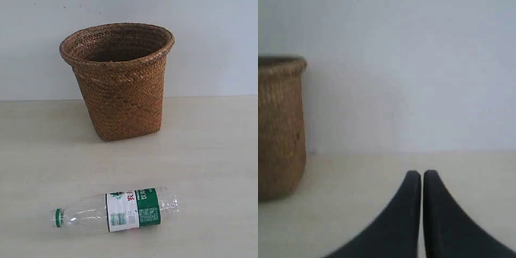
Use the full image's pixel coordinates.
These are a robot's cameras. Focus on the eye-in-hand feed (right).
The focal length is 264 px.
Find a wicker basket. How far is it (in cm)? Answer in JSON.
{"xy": [275, 129], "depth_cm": 46.6}
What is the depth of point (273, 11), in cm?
54.2
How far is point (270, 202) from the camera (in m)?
0.488
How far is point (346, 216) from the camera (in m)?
0.459
